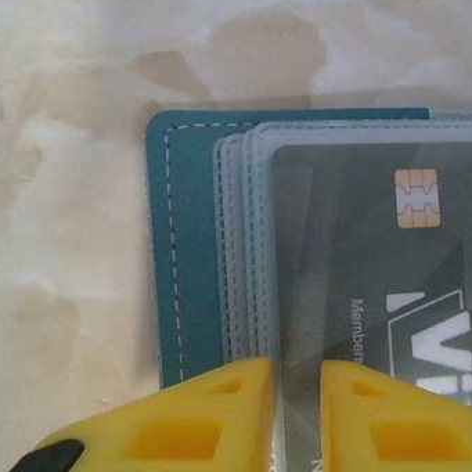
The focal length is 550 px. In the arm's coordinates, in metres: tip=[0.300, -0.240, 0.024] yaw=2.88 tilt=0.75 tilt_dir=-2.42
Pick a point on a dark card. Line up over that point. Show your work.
Dark card: at (414, 256)
Going straight down, the gripper lands at: (291, 384)
Error right in the image ~ 0.025 m
Error up in the image ~ 0.023 m
Image right, in the arm's axes = (cos(yaw), sin(yaw)) = (cos(2.88), sin(2.88)) = (-0.966, 0.259)
Image up, in the arm's axes = (-sin(yaw), cos(yaw)) = (-0.259, -0.966)
Move = error right * image right + error up * image up = 0.025 * (-0.966, 0.259) + 0.023 * (-0.259, -0.966) = (-0.030, -0.016) m
Goal = tip + move = (0.300, -0.240) + (-0.030, -0.016) = (0.270, -0.256) m
Length of the move = sqrt((-0.030)**2 + (-0.016)**2) = 0.034 m
Lined up before moving (within 0.02 m)? 0.034 >= 0.02, so no
